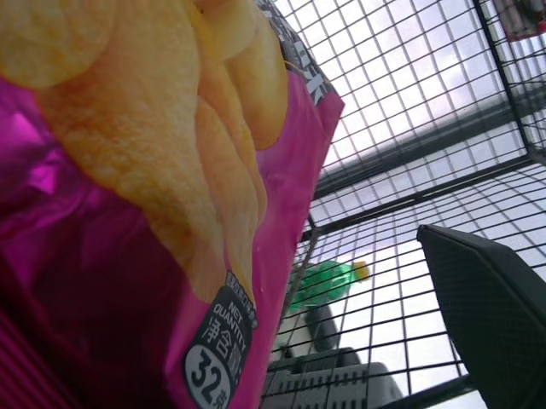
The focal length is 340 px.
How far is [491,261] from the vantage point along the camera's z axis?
71 mm

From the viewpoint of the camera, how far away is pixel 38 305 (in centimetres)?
6.2

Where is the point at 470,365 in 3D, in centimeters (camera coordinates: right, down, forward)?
(4.7, 3.8, 7.9)

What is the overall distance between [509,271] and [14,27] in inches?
4.34

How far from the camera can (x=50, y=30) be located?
68 mm

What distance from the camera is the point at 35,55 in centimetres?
6.7

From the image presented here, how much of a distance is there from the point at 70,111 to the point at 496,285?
0.316ft

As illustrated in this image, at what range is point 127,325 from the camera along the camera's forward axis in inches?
2.67

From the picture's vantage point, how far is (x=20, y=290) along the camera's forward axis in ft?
0.20

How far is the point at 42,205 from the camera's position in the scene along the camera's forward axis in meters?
0.07

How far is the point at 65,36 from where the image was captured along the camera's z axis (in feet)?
0.23

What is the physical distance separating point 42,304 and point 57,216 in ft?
0.06

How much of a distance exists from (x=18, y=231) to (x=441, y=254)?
3.81 inches

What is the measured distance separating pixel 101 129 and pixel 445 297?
0.10 meters

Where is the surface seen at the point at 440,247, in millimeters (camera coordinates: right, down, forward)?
(46, 11, 90)

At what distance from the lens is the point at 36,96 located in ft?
0.22

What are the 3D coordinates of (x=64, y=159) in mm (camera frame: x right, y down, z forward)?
(-42, -9, 69)
